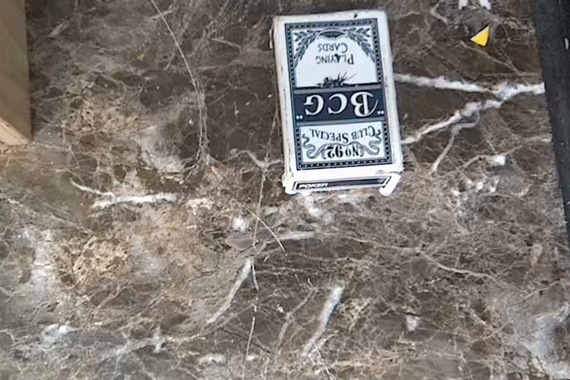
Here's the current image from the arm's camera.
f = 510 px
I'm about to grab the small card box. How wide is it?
6.5 cm.
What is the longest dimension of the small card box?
9.5 cm.
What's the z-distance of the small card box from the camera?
28.8 cm.
